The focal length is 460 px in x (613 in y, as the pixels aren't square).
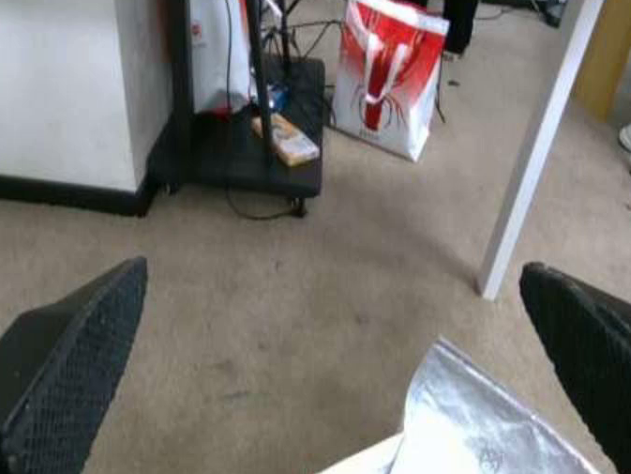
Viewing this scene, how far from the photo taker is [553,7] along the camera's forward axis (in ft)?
8.813

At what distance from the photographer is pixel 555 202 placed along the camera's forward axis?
1300 mm

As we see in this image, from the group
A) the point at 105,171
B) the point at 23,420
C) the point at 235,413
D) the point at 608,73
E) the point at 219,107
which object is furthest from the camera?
the point at 608,73

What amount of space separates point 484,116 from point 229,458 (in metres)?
1.330

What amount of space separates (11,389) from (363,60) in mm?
1292

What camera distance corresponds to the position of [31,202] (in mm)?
1009

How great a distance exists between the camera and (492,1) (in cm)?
274.4

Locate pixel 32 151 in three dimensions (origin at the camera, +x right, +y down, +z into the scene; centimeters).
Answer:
(-62.1, -14.0, 96.2)

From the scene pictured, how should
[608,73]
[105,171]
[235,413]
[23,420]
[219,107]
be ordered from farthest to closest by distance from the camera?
[608,73] > [219,107] > [105,171] > [235,413] > [23,420]

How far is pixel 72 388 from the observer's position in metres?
0.077

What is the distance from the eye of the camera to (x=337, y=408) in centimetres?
75.5

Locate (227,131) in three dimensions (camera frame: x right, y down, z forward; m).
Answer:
(-0.229, -0.203, 1.172)

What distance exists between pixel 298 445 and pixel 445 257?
1.759ft

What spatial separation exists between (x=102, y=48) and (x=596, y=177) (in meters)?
1.399

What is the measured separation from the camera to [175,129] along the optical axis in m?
1.157

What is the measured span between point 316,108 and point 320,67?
26.4cm

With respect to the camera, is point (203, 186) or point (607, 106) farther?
point (607, 106)

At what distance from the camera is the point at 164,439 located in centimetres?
67.3

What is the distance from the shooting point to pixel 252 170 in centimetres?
107.4

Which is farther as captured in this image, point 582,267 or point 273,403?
point 582,267

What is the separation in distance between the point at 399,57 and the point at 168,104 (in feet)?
2.044

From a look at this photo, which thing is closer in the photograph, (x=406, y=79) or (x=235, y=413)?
(x=235, y=413)

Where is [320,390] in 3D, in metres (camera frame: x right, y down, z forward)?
(0.008, 0.198, 0.773)
